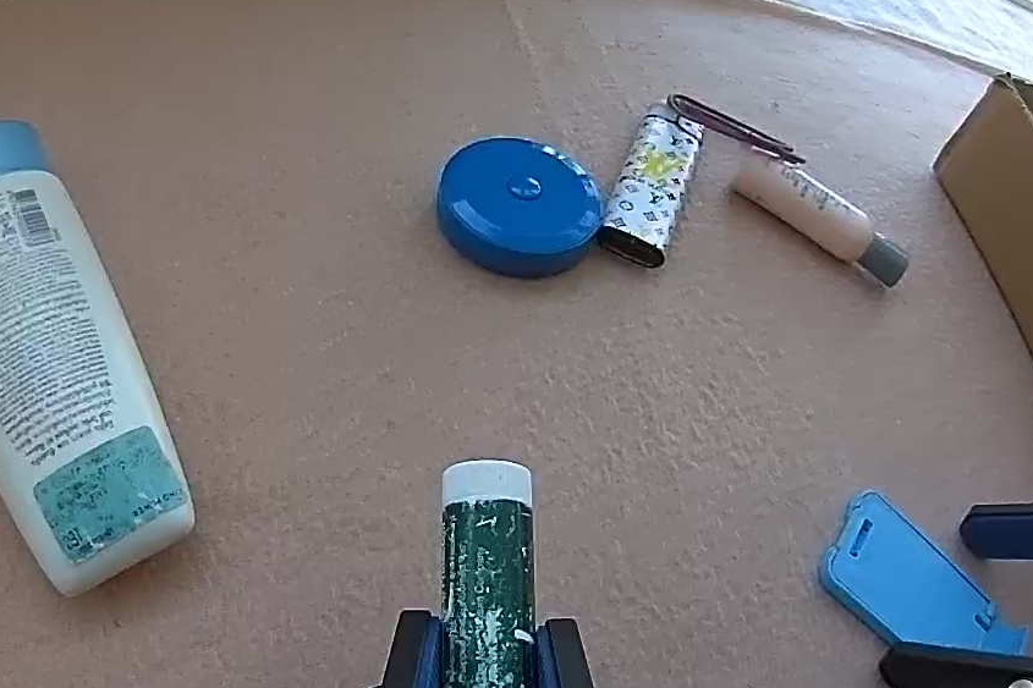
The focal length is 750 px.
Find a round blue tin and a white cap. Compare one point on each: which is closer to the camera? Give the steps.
Round blue tin: at (516, 205), depth ≈ 21.4 cm
White cap: at (488, 484), depth ≈ 12.5 cm
Depths: 12.5 < 21.4
Closer to the camera: white cap
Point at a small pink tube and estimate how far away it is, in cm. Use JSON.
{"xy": [820, 212], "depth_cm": 23.9}
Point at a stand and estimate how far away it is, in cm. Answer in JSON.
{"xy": [918, 570], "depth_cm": 19.5}
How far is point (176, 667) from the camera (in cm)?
15.1
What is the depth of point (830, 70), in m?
0.324
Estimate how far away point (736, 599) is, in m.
0.184
